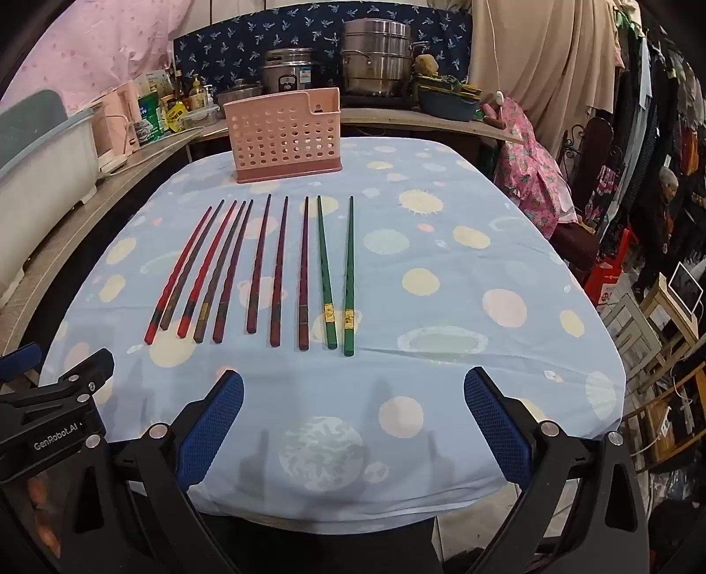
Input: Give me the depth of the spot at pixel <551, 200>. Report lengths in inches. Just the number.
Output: 32.0
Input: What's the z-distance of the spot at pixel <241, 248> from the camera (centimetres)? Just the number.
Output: 28.8
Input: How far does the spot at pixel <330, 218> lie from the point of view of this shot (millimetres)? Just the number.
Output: 325
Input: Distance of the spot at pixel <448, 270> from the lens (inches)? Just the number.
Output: 10.3
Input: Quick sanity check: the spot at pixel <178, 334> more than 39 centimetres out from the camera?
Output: Nope
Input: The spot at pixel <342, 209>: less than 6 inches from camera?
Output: Nope
